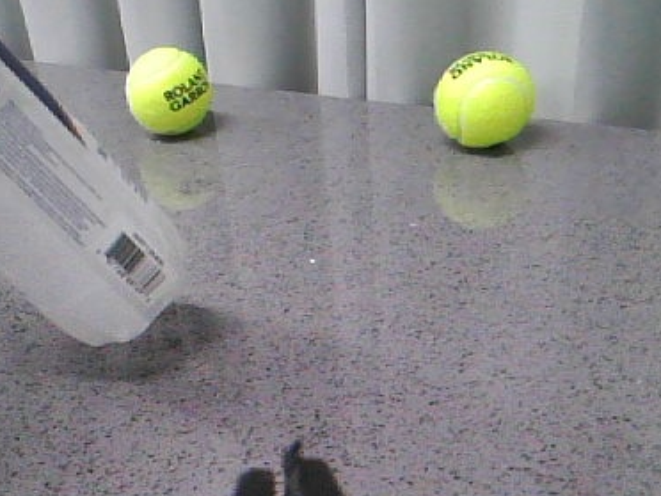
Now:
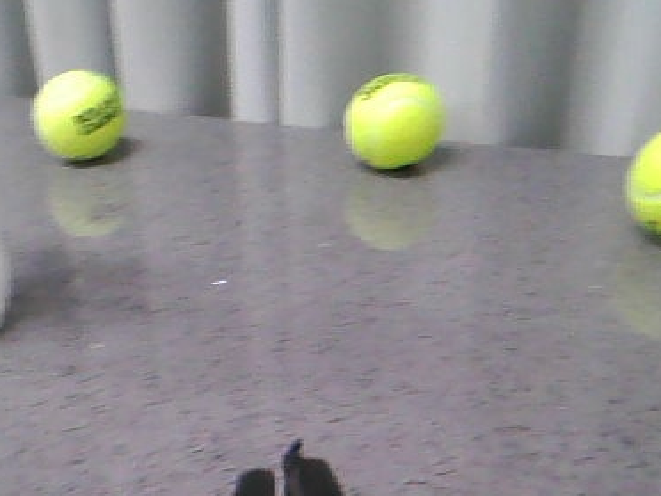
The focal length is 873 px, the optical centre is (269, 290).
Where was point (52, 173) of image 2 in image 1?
[144, 146]
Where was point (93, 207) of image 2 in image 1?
[184, 181]
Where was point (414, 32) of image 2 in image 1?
[509, 9]
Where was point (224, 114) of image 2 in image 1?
[311, 89]
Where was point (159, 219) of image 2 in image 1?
[251, 195]
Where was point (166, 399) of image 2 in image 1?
[268, 375]
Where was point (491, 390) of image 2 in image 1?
[590, 378]
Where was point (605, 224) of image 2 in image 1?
out of view
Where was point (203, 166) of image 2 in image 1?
[292, 141]
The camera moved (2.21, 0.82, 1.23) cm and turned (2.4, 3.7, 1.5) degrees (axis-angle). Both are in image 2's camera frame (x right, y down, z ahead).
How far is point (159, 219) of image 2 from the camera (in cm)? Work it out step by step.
Same point in image 1: (251, 195)
Lens distortion: small
Corrected for the turn = (251, 195) rotated by (-2.4, -3.7, -1.5) degrees = (193, 233)
Parallax in x = 193 - 159 = 34 px
Pixels from centre = 193 - 269 = -76 px
Depth = (focal length · move right - pixels from centre · move ahead) / parallax = (873 · 2.21 - (-76) · 1.23) / 34 = (1929.33 - (-93.48)) / 34 = 2022.81 / 34 = 59.5 cm
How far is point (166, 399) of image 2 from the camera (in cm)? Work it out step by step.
Same point in image 1: (268, 375)
Lens distortion: small
Corrected for the turn = (268, 375) rotated by (-2.4, -3.7, -1.5) degrees = (214, 413)
Parallax in x = 214 - 166 = 48 px
Pixels from centre = 214 - 269 = -55 px
Depth = (focal length · move right - pixels from centre · move ahead) / parallax = (873 · 2.21 - (-55) · 1.23) / 48 = (1929.33 - (-67.65)) / 48 = 1996.98 / 48 = 41.6 cm
